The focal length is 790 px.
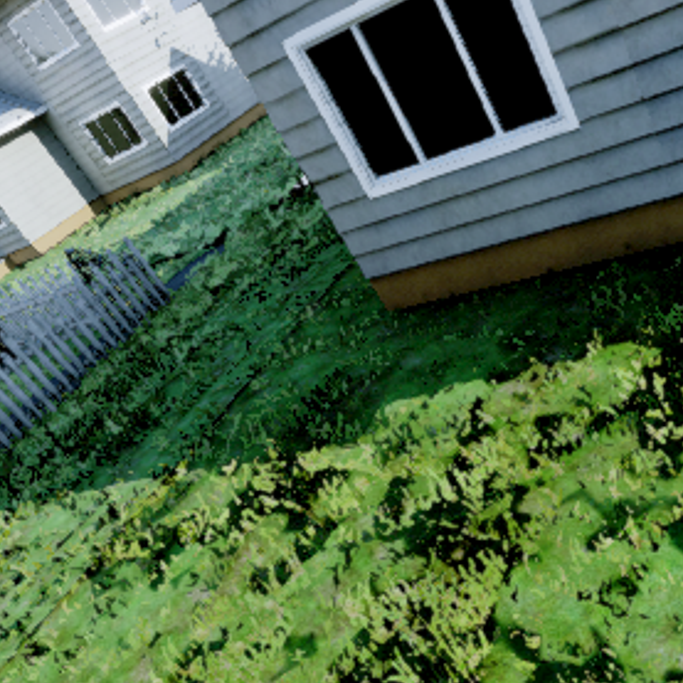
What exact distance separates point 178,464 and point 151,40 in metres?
20.2

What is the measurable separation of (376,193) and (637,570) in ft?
13.8

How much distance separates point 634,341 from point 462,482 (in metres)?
1.55

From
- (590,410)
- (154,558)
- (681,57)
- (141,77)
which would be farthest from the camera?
(141,77)

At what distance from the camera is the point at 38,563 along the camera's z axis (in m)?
7.18

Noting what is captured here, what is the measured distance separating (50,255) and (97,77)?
515 cm

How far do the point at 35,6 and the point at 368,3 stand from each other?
2049cm

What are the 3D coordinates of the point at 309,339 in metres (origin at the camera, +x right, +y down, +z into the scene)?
(-0.26, 0.00, 8.06)

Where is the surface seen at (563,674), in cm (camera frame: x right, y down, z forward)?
(99, 148, 330)

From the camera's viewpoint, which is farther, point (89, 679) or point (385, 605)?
point (89, 679)

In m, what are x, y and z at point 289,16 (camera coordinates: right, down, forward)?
(-0.34, -2.45, 6.27)

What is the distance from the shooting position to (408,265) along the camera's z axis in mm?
7167

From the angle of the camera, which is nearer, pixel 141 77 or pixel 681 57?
pixel 681 57

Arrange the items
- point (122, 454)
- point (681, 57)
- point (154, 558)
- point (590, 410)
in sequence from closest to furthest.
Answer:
point (590, 410) → point (681, 57) → point (154, 558) → point (122, 454)

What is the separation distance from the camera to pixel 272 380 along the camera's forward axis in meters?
7.93

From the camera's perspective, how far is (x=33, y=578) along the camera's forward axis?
22.7 feet

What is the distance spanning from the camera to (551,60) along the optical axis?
5.43m

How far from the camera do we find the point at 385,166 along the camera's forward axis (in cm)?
672

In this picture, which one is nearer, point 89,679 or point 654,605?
point 654,605

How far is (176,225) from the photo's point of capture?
18.2 m

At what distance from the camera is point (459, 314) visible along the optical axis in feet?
22.7

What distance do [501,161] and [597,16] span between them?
131 centimetres

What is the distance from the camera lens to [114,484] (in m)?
7.84
